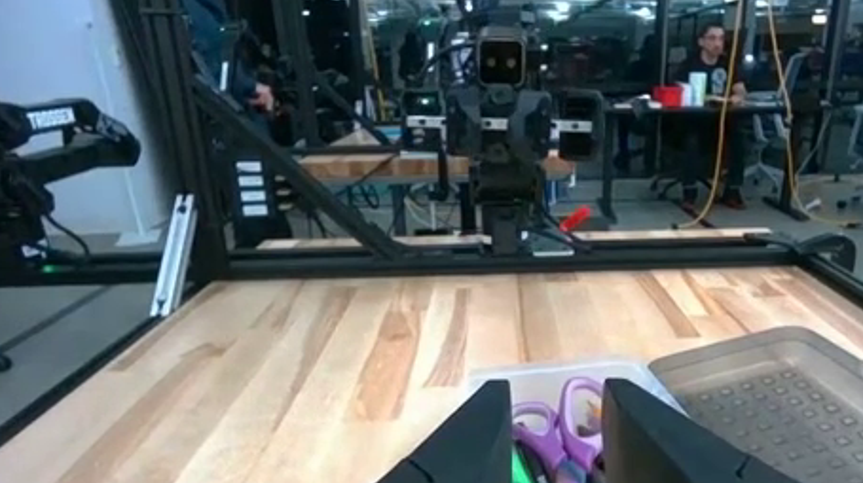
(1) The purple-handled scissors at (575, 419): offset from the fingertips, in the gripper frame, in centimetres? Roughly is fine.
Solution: right: 3cm, down: 17cm and forward: 29cm
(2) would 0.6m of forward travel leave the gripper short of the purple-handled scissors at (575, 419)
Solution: no
